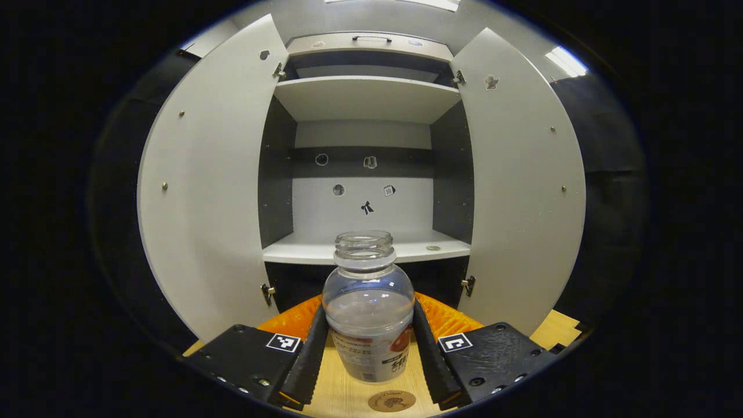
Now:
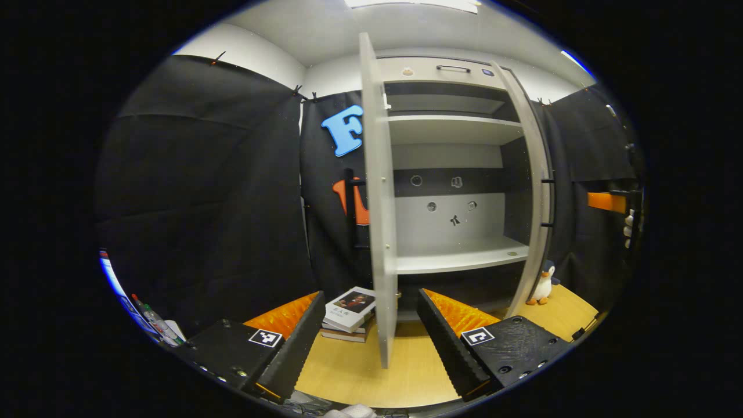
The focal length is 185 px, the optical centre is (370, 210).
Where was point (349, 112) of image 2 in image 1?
hidden
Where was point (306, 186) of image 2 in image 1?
hidden
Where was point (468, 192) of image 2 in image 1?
[385, 175]
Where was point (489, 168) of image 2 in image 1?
[413, 149]
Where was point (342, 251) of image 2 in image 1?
hidden
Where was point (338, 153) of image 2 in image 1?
hidden
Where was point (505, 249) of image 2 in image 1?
[426, 243]
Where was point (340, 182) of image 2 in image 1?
hidden
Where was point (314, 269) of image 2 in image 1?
hidden
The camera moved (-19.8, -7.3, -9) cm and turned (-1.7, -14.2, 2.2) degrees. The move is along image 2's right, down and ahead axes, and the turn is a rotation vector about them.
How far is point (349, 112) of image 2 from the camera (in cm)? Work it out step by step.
In image 1: hidden, so can't triangulate
Depth ≈ 97.3 cm
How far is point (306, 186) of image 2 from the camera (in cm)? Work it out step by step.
In image 1: hidden, so can't triangulate
Depth ≈ 105.5 cm
